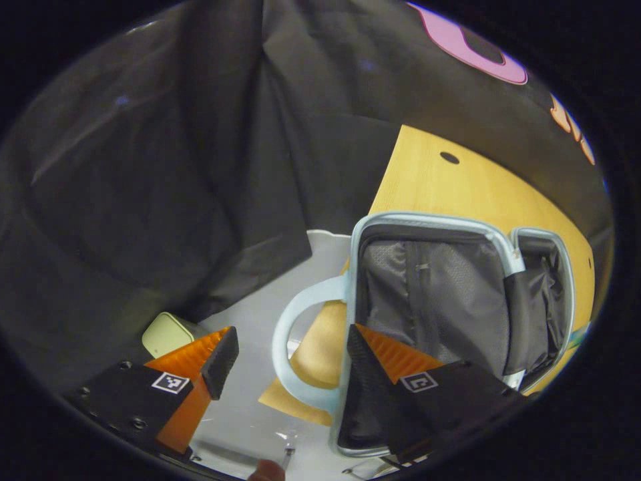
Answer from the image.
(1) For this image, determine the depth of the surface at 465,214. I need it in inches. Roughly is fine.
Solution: Approximately 13 inches.
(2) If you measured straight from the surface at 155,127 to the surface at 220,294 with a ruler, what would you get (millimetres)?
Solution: About 670 millimetres.
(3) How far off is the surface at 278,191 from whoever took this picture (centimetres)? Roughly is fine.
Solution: I'd estimate 67 centimetres.
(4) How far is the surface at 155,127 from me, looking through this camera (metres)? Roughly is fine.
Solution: About 0.24 metres from the camera.
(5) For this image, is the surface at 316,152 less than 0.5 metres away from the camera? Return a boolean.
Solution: False
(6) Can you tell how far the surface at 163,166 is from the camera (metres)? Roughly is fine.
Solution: It's 0.30 metres away.
